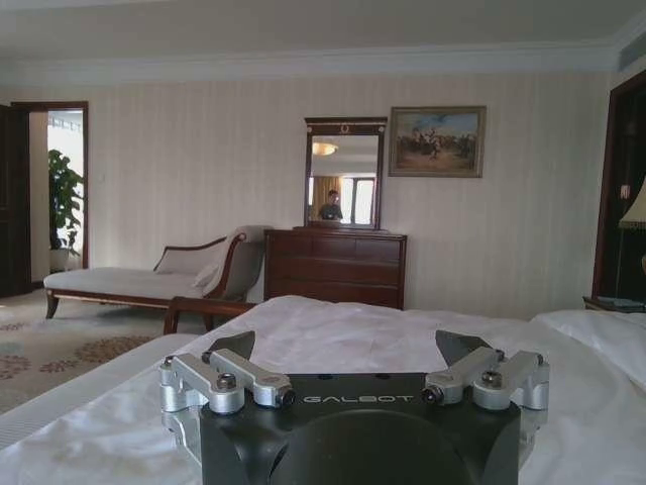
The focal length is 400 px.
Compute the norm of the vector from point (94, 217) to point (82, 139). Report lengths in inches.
33.7 in
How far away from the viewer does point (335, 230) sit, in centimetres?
322.8 cm
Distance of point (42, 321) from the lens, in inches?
130.4 in
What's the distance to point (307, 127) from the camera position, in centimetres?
355.1 cm
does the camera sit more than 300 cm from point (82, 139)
yes
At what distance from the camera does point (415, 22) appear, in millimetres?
2959 mm
